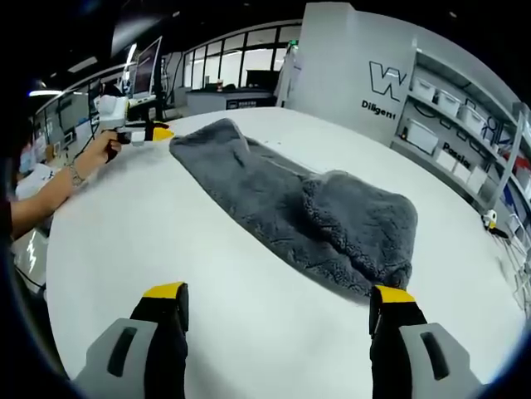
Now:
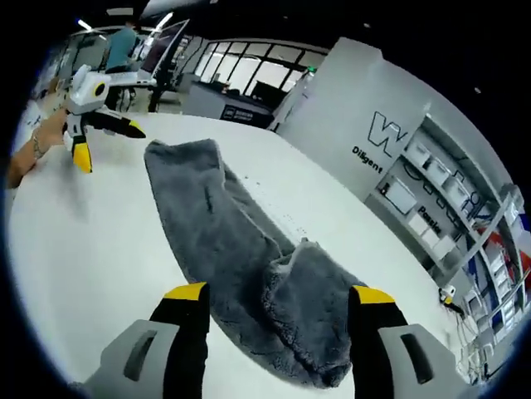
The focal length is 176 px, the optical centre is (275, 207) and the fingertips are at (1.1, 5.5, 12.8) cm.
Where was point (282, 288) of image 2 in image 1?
[321, 195]
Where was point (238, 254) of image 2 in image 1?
[276, 189]
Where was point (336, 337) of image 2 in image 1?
[388, 239]
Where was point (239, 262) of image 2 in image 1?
[279, 193]
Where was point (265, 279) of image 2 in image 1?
[303, 189]
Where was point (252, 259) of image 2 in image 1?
[290, 190]
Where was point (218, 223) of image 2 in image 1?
[252, 171]
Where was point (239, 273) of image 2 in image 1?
[281, 201]
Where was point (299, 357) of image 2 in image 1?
[356, 262]
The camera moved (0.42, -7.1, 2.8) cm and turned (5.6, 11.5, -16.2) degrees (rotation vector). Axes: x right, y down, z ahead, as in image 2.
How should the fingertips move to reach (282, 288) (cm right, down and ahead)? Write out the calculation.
In image 1: (321, 195)
Lens distortion: too large to triangulate
Depth ≈ 17.2 cm
Right of the camera ≈ 0.8 cm
Down from the camera ≈ 8.6 cm
Offset = (right, down, depth) − fingertips = (0.8, 8.6, 17.2) − (1.1, 5.5, 12.8) = (-0.3, 3.1, 4.4) cm
Is that point where the fingertips would close? no
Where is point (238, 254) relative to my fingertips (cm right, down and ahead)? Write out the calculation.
In image 1: (276, 189)
Lens distortion: small
Corrected for the turn = (276, 189) rotated by (-5.6, -11.5, 16.2) degrees = (243, 202)
Shift in y = 202 − 254 = -52 px
Pixels from centre = 202 − 207 = -5 px
Depth = (focal length × move down − pixels from centre × move ahead) ÷ shift = (176 × (-7.1) − (-5) × 2.8) ÷ (-52) = (-1249.6 − (-14)) ÷ (-52) = -1235.6 ÷ (-52) = 23.8 cm
Right of the camera ≈ -5.2 cm
Down from the camera ≈ 6.6 cm
Offset = (right, down, depth) − fingertips = (-5.2, 6.6, 23.8) − (1.1, 5.5, 12.8) = (-6.3, 1.1, 11.0) cm
Is that point where the fingertips would close? no
